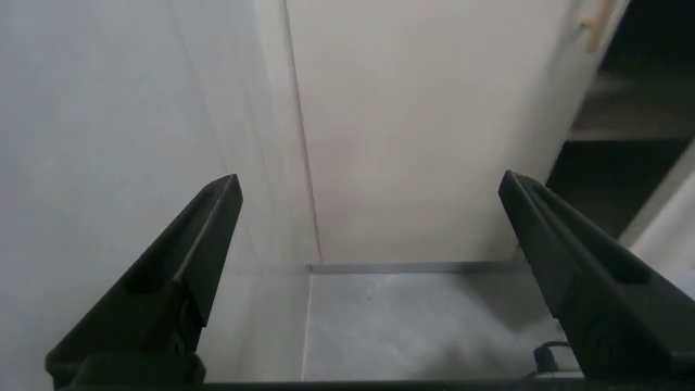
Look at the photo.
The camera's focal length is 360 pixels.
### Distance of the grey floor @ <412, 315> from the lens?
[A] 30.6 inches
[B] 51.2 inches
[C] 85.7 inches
A

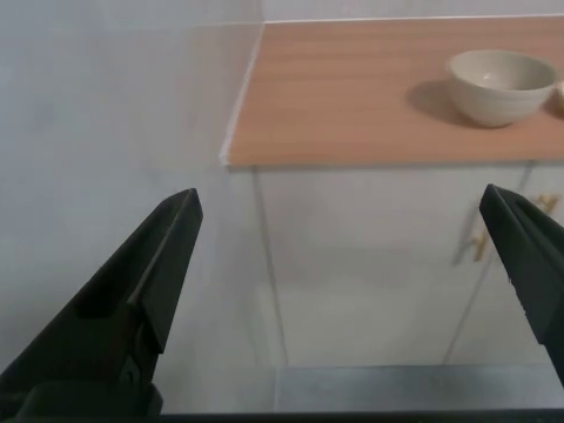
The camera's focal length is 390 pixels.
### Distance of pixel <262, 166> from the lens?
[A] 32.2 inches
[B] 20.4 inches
B

